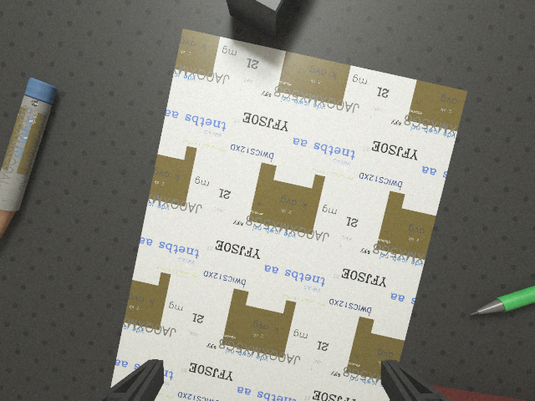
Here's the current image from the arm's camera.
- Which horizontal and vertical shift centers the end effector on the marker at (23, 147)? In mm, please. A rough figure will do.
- left by 172 mm; up by 87 mm
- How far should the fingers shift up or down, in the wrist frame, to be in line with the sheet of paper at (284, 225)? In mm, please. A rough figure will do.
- up by 31 mm
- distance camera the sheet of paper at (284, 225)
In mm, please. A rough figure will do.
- 242 mm
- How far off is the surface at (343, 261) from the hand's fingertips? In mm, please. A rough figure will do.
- 145 mm
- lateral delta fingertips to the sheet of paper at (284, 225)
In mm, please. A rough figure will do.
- right by 10 mm
